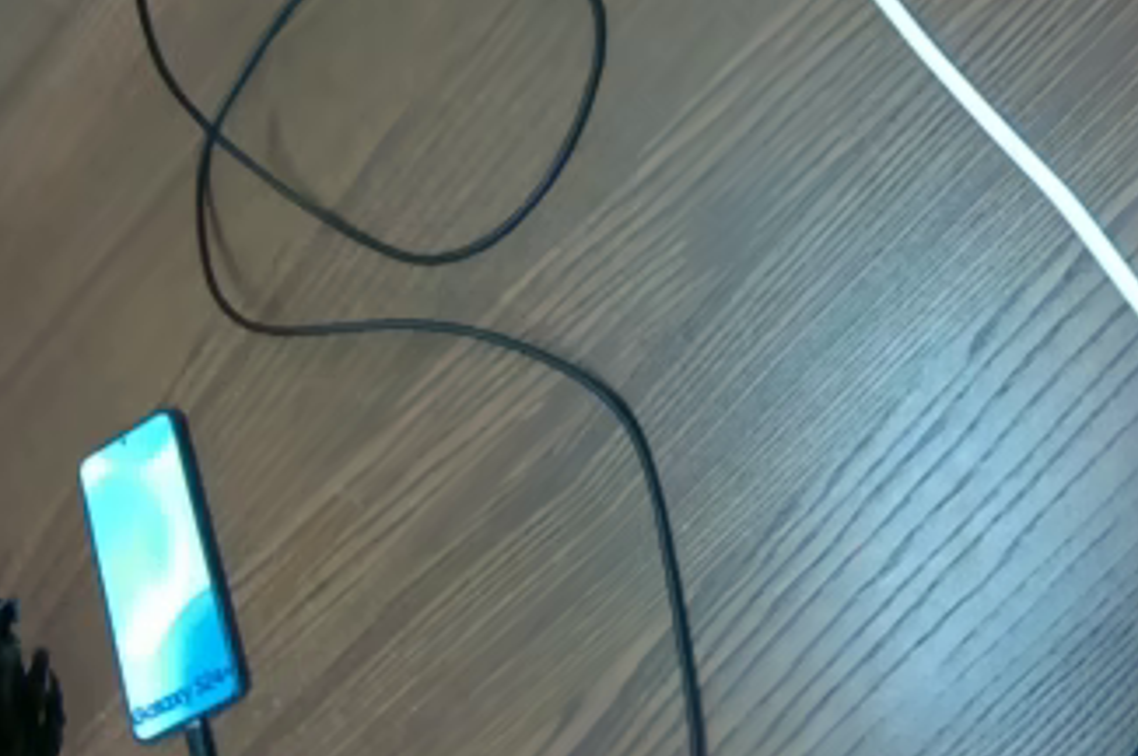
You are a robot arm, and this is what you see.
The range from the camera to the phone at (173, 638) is 58cm.
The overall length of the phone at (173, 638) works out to 16cm.
